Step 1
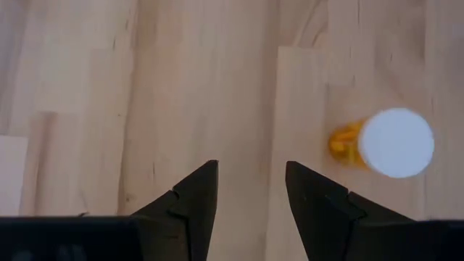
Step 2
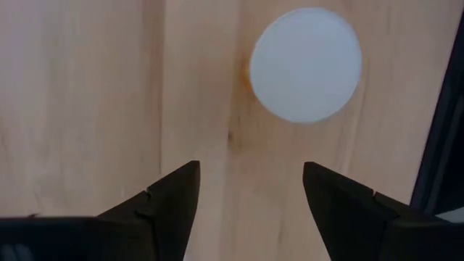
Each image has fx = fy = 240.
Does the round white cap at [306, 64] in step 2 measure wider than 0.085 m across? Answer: No.
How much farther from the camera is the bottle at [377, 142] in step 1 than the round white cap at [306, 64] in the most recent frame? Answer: 0.056 m.
